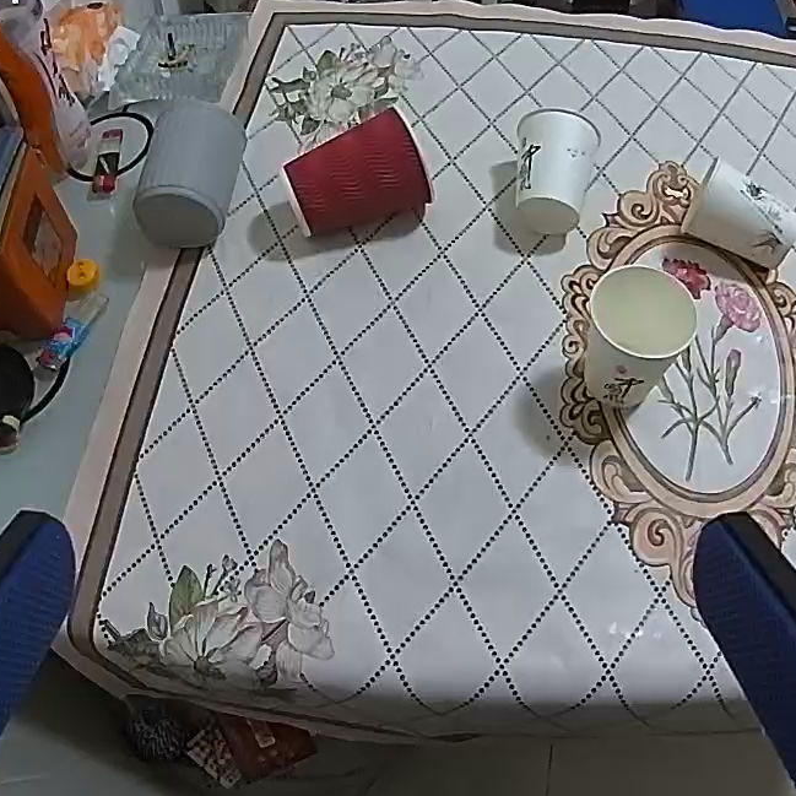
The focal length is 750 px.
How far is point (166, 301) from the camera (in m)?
0.61
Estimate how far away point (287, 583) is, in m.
0.47
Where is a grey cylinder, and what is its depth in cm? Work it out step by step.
Pixel: (193, 164)
Edges: (169, 247), (208, 103)
Size in the image = sqrt((208 - 169)^2 + (247 - 103)^2) = 149 px
Physical size ≈ 12.9 cm
Depth = focal length * physical size / size in the image = 750 * 12.9 / 149 = 64.9 cm
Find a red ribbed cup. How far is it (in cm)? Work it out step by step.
Pixel: (371, 176)
Edges: (292, 206), (419, 152)
Size in the image = sqrt((419 - 292)^2 + (206 - 152)^2) = 138 px
Physical size ≈ 10.9 cm
Depth = focal length * physical size / size in the image = 750 * 10.9 / 138 = 59.2 cm
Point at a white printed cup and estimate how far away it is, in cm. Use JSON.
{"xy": [731, 214], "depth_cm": 56.4}
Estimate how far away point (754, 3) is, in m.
1.71
